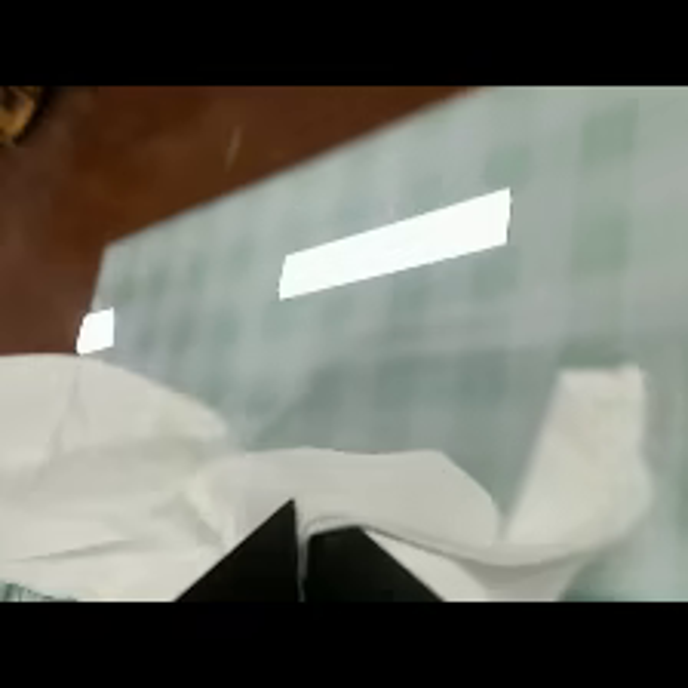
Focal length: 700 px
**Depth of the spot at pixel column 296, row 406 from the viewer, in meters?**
0.596

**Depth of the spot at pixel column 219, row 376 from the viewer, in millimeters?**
682

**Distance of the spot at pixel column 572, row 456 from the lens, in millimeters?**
419

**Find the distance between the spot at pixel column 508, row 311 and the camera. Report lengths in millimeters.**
480

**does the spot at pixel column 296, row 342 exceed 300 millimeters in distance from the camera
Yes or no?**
yes

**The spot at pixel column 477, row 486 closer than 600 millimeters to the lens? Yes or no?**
yes

